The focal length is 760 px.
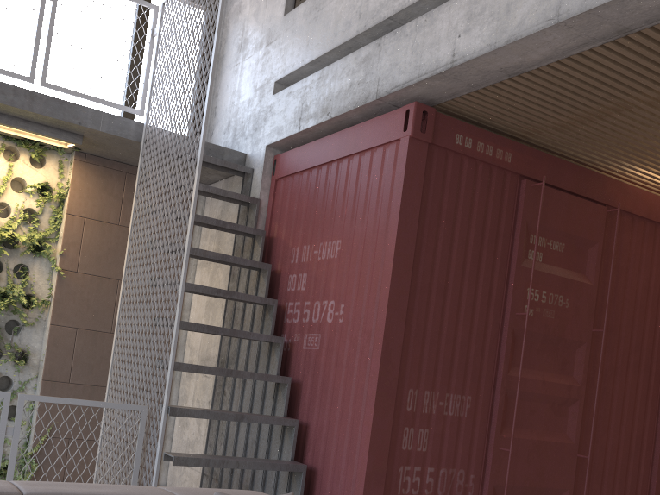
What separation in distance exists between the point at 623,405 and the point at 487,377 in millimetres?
1513

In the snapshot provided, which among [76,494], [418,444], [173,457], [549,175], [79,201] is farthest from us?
[79,201]

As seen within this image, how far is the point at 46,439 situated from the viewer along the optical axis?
6.51 meters

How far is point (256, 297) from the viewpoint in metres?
5.81

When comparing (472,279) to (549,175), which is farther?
(549,175)

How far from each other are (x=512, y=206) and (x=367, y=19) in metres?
1.67

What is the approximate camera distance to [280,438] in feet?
17.7

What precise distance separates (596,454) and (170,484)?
385cm

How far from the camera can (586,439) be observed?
19.1ft

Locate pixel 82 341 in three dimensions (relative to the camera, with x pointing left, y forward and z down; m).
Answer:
(2.26, 6.76, 0.85)

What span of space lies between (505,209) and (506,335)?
890mm

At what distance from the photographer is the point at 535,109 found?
16.9 feet

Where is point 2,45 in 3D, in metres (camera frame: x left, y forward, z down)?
(2.89, 6.84, -1.77)

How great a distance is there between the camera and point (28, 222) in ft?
22.9

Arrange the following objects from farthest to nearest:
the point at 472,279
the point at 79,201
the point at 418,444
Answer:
the point at 79,201
the point at 472,279
the point at 418,444

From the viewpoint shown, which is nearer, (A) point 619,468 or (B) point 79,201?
(A) point 619,468

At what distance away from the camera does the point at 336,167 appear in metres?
5.78

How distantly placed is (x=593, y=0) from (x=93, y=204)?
15.3 feet

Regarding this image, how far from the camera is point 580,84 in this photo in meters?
4.66

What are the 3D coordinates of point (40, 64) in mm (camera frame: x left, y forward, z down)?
(2614, 7010, -1643)

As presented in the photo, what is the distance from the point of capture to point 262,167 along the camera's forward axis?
6.59 m

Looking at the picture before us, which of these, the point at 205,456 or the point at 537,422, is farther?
the point at 537,422

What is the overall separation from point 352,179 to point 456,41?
4.20 feet
